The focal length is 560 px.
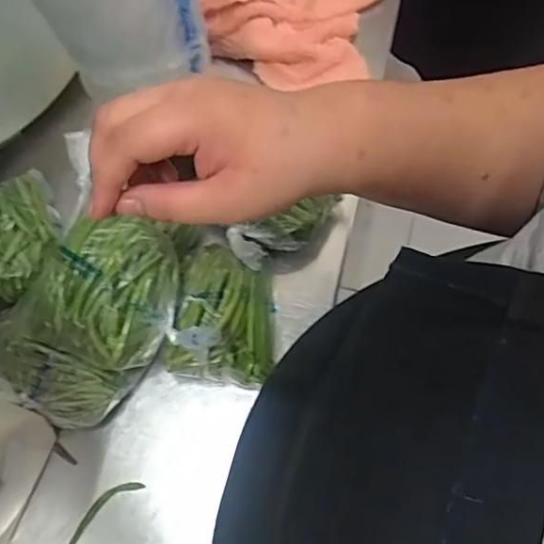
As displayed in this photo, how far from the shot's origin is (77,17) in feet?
1.02

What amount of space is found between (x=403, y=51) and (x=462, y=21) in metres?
0.12

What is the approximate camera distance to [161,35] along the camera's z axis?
1.127 ft

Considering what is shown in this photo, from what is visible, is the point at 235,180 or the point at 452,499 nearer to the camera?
the point at 452,499

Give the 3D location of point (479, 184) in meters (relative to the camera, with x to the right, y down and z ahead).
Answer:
(0.124, -0.052, 0.352)

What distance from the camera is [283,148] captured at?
0.930ft

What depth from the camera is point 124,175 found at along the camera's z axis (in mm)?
272

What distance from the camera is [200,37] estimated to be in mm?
382

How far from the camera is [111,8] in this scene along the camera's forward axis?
0.31 m

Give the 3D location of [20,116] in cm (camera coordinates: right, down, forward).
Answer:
(-22.2, -13.6, 49.9)

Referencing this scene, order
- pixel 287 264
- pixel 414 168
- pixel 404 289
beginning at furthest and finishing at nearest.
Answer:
pixel 287 264
pixel 414 168
pixel 404 289

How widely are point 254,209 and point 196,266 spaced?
16.1cm

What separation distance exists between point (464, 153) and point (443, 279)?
13.2cm

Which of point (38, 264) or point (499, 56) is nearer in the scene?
point (38, 264)

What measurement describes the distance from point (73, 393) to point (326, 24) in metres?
0.42

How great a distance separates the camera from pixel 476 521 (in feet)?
0.59

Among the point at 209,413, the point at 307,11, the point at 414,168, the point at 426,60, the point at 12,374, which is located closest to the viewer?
the point at 414,168

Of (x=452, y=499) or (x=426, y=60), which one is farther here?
(x=426, y=60)

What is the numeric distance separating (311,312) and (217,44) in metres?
0.28

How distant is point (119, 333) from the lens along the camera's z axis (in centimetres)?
40.3

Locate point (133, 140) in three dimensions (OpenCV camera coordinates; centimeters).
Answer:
(-6.5, -6.1, 26.7)

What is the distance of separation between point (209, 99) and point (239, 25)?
1.070 feet

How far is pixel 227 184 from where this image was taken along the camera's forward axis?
28.2 cm
